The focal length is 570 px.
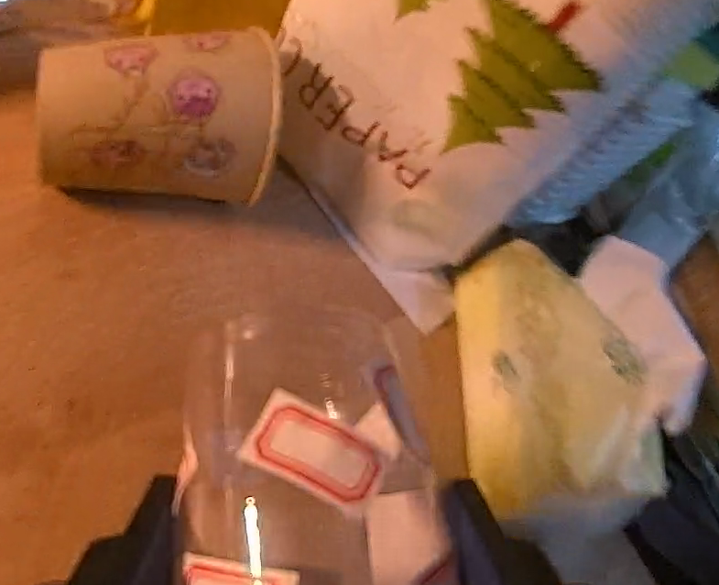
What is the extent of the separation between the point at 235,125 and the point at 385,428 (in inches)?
5.37

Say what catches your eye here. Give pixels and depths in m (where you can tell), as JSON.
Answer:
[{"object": "tissue pack", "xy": [553, 383], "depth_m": 0.225}, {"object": "clear plastic cup", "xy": [314, 494]}]

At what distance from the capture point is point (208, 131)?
0.636 feet

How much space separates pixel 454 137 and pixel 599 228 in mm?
203

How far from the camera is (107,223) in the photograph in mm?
211

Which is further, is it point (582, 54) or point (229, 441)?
point (582, 54)

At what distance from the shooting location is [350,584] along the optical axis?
7.8 cm

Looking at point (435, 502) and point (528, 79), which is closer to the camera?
point (435, 502)

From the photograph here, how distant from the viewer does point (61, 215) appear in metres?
0.201

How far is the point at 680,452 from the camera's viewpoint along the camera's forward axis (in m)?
0.282

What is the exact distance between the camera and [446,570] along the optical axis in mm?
90

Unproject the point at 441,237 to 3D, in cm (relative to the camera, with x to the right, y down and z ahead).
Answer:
(3.9, -2.6, 26.1)

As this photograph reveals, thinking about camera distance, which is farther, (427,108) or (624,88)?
(427,108)

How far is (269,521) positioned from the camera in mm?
84

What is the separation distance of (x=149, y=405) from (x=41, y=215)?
0.294 ft

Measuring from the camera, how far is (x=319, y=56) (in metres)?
0.239

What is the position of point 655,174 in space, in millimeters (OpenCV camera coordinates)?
(196, -82, 331)

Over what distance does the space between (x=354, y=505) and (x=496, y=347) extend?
17.2 centimetres
